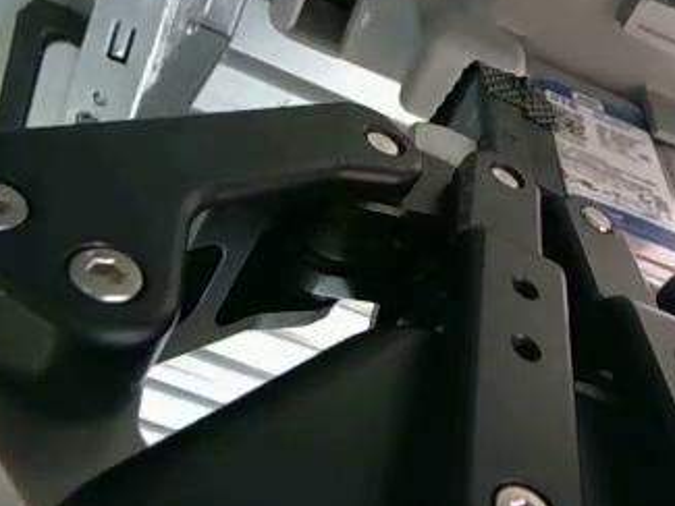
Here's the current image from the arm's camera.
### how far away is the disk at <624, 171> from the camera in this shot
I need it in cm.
31 cm.

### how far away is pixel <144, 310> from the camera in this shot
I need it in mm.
74 mm.

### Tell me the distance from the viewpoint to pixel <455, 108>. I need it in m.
0.16 m.

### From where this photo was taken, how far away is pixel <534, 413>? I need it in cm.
8 cm.

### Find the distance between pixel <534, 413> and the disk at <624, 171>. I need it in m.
0.25 m.

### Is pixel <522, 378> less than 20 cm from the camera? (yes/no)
Yes.

